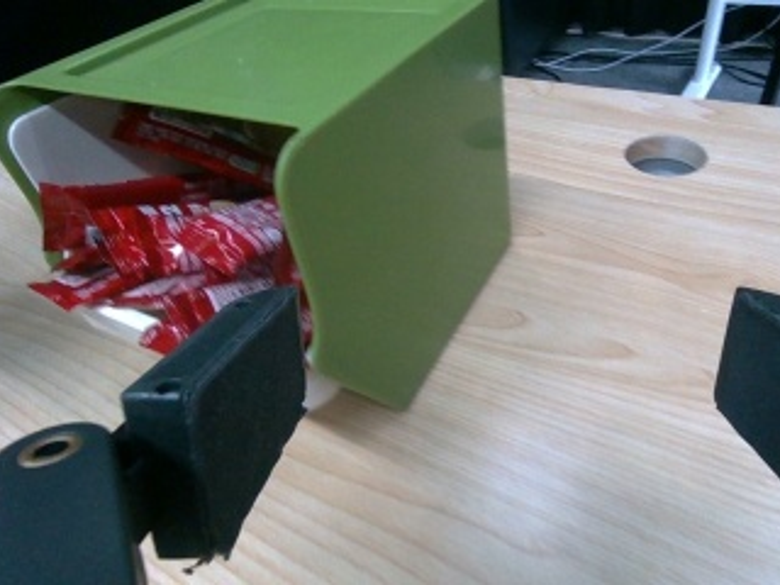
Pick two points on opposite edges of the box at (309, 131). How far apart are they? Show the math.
True span ≈ 18.4 cm
Edge pixels: (135, 31), (504, 244)
Apparent span = √((504 − 135)² + (244 − 31)²) = 426 px
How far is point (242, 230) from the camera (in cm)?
17.5
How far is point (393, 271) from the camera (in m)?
0.182
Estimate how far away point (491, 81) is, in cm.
22.0
